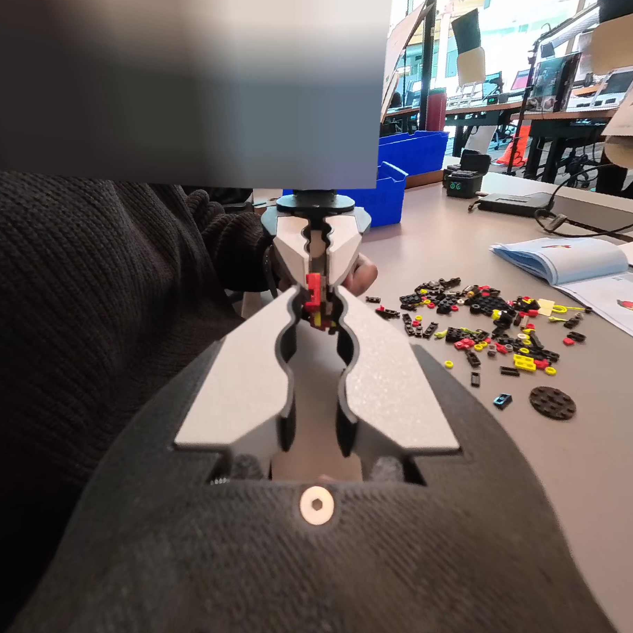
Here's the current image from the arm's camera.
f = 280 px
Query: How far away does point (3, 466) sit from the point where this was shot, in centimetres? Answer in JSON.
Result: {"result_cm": 13.3}
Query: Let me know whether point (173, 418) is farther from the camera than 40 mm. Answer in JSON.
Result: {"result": true}
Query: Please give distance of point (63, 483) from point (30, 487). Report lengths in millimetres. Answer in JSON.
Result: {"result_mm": 14}
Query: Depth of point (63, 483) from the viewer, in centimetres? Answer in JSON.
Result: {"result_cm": 15.5}
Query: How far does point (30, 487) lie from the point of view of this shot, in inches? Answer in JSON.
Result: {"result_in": 5.6}
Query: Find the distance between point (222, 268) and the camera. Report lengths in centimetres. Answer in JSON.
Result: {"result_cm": 38.9}
